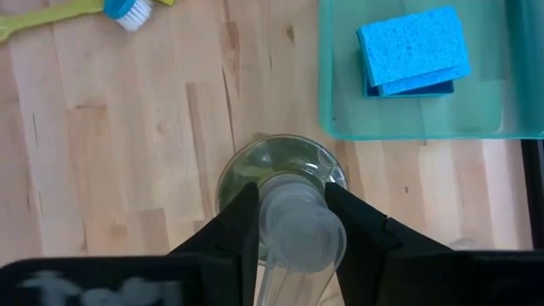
What's the straight distance from the surface at (157, 106) over to the surface at (189, 142)? I need it in centimeters. Answer: Roughly 5.3 centimeters in a straight line.
How far away does the surface at (189, 142) sit from the point where this was shot? I need it in centimeters. Answer: It's 31.3 centimeters away.
How far back from the lens is the surface at (312, 87)? I need it in centimeters. Answer: The camera is 32.5 centimeters from the surface at (312, 87).
Going by depth from the camera, is the surface at (357, 258) the nearer one relative to the surface at (426, 206)? (yes/no) Answer: Yes.
Estimate the camera's range to the surface at (157, 106). I need it in centimeters. Answer: The depth is 30.9 centimeters.
